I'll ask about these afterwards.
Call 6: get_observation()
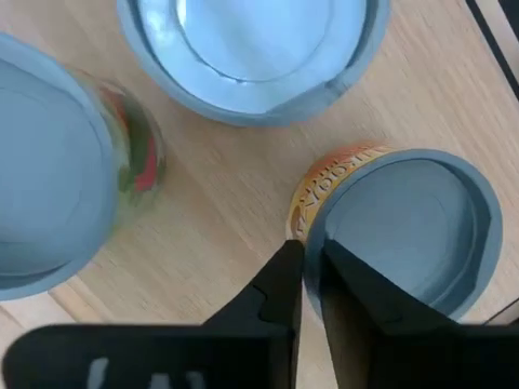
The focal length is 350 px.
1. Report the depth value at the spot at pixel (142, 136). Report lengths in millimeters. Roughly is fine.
113
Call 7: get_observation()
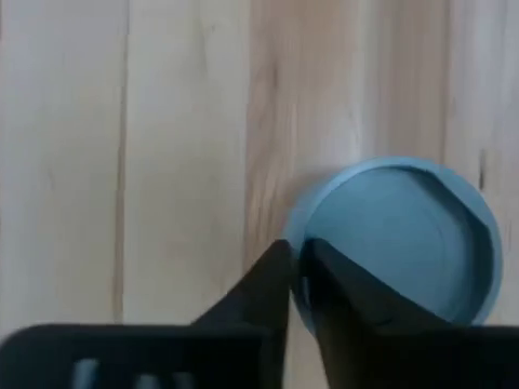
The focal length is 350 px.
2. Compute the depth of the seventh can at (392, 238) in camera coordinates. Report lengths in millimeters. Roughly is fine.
117
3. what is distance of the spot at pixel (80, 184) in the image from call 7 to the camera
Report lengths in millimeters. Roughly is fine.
125
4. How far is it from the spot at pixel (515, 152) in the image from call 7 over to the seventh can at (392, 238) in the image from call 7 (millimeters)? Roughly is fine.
67
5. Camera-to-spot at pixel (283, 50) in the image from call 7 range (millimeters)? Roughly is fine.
128
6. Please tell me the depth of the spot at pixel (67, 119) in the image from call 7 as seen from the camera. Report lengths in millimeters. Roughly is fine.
124
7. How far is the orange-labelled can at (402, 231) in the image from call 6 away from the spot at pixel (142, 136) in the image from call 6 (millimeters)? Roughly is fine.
91
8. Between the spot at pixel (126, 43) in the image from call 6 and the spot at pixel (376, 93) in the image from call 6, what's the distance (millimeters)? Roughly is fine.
99
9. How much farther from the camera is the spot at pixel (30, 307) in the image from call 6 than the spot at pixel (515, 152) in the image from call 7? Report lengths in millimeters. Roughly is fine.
60
